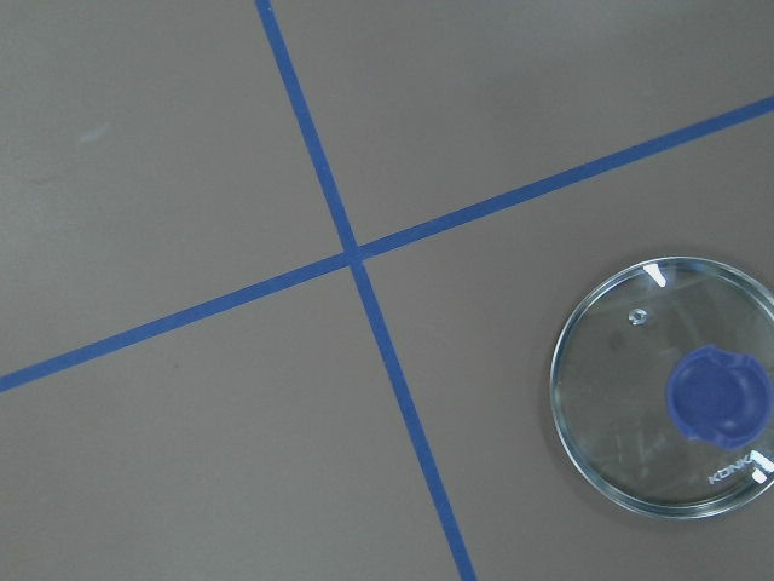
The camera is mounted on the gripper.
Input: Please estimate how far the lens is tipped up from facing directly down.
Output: Around 3°
